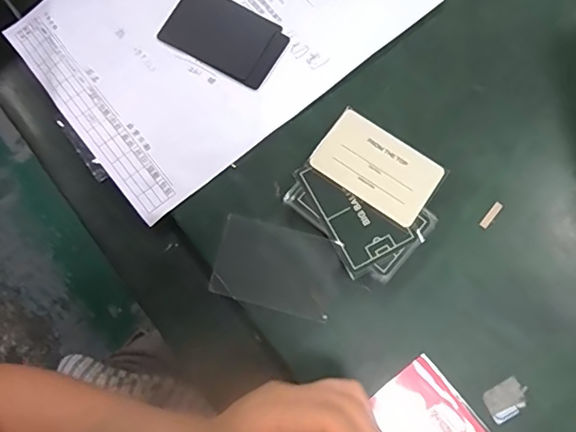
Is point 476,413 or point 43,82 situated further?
point 43,82

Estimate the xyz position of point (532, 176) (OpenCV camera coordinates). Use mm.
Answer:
(182, -30, 363)

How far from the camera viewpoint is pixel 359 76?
15.07 inches

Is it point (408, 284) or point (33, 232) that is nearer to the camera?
point (408, 284)

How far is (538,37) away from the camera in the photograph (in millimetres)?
389

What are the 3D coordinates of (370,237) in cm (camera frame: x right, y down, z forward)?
(5.7, 1.5, 33.8)

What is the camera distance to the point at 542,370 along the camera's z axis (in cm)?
33.4

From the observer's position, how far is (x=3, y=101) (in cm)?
40.4

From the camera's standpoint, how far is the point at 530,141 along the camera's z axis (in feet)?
1.212

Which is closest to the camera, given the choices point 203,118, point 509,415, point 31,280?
point 509,415

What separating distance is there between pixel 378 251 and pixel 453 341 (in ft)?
0.270

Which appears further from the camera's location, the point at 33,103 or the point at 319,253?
the point at 33,103

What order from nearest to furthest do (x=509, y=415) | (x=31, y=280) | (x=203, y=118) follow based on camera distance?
(x=509, y=415), (x=203, y=118), (x=31, y=280)

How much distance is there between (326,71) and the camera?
15.14 inches

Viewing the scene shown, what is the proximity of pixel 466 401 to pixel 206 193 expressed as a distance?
0.234 m

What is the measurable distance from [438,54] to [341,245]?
0.577ft

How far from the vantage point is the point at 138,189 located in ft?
1.197

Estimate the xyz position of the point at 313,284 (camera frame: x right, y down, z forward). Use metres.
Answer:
(0.018, 0.048, 0.342)

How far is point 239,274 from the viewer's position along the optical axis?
34.9cm

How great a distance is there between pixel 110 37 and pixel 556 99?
353mm

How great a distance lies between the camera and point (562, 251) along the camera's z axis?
349mm

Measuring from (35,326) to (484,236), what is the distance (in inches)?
42.76

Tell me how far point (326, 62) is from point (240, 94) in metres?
0.074
